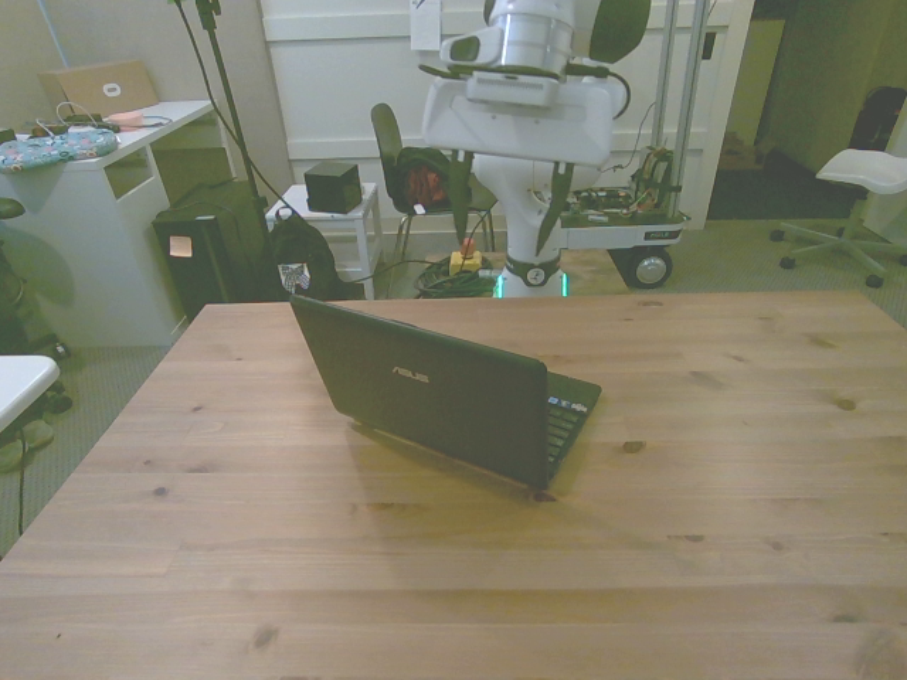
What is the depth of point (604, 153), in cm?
53.6
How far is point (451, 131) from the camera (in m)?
0.569
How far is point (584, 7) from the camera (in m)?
0.576
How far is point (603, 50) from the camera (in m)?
0.608
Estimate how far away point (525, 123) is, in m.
0.549
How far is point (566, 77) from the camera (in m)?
0.539
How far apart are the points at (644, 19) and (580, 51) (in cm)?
7.1
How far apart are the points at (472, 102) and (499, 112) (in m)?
0.031
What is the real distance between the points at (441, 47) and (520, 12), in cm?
8.3
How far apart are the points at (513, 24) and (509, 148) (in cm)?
10.8
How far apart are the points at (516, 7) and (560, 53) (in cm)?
5.7
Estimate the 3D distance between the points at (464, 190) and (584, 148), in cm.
12.9
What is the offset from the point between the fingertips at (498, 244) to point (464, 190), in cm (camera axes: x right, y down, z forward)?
-3.7, -5.5, -1.4
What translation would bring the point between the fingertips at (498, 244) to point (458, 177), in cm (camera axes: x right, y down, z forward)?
-4.3, -6.8, -1.5
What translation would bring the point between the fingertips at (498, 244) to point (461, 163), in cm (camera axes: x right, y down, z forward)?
-4.0, -8.2, -1.9
